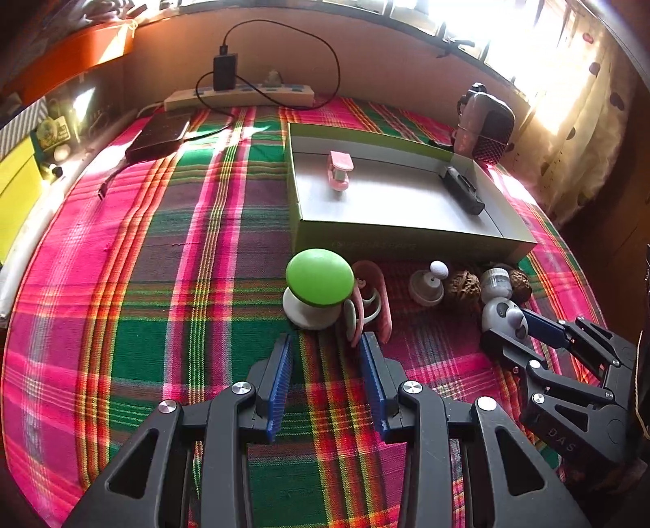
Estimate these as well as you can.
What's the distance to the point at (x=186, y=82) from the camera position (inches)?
Around 12.9 in

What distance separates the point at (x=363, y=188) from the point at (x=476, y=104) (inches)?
Around 10.5 in

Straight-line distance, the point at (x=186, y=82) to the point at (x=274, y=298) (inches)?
Around 19.9 in

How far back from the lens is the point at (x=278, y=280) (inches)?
Around 5.9 in

